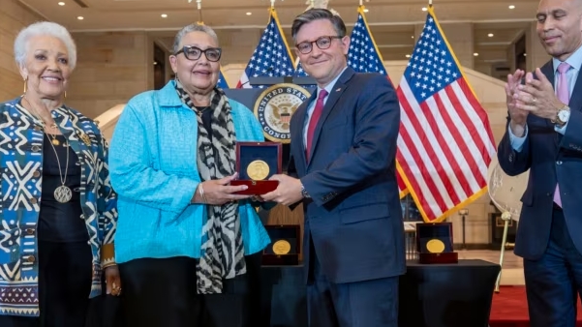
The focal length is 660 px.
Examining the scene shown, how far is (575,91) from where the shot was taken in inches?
92.5

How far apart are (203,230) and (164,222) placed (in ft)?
0.48

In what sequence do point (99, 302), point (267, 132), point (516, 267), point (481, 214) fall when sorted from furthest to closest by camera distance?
point (481, 214), point (516, 267), point (267, 132), point (99, 302)

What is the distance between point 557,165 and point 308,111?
3.10 ft

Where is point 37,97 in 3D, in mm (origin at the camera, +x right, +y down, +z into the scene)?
(-904, -238, 2402)

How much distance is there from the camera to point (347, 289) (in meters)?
2.26

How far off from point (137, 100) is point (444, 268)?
1440 mm

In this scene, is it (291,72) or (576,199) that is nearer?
(576,199)

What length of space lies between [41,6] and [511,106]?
15.7 m

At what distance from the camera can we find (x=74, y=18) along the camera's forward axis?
55.4 feet

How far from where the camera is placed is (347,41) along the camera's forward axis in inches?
94.8

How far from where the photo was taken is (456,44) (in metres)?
17.0

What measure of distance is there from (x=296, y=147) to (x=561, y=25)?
3.50 feet

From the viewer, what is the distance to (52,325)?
227cm

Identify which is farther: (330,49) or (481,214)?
(481,214)

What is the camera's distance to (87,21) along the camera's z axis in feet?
56.4

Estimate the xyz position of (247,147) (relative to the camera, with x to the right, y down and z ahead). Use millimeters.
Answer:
(-159, -59, 2429)

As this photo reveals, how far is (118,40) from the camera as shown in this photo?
1812cm

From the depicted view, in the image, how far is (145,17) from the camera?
16929 mm

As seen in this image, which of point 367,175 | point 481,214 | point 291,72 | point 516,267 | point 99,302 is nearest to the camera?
point 367,175

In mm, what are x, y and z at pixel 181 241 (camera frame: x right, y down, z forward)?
(-391, 280, 2389)

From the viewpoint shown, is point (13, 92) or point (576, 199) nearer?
point (576, 199)

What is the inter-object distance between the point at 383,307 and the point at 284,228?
88 centimetres
